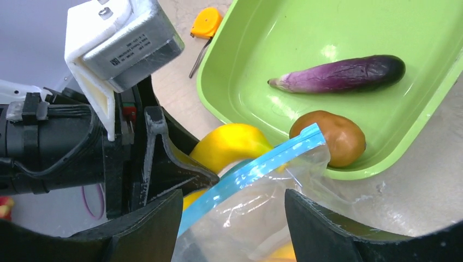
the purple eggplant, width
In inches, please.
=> 1.5 inches
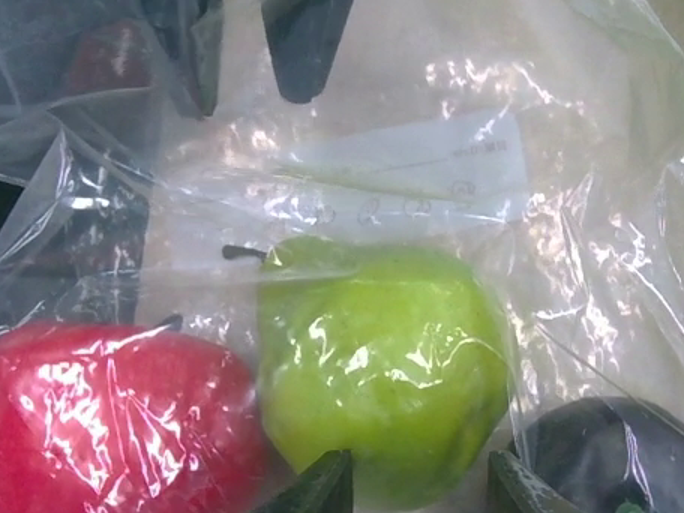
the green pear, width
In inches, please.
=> 2.4 inches
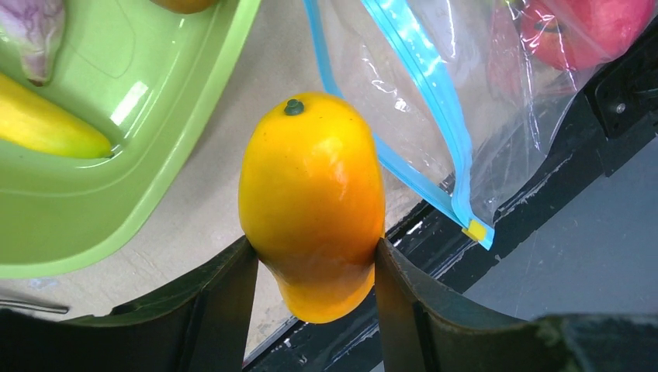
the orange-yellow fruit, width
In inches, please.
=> 2.2 inches
